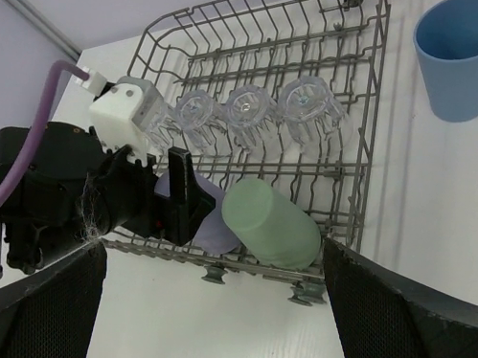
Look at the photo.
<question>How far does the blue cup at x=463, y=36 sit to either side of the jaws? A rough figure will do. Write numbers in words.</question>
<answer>right: twenty-eight centimetres</answer>
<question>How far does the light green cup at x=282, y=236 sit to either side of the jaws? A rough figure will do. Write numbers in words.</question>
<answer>right: seven centimetres</answer>
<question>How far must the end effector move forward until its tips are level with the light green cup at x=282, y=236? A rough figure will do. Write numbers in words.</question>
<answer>fourteen centimetres</answer>
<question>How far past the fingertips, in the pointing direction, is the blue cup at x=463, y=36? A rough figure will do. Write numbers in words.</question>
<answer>thirty-two centimetres</answer>
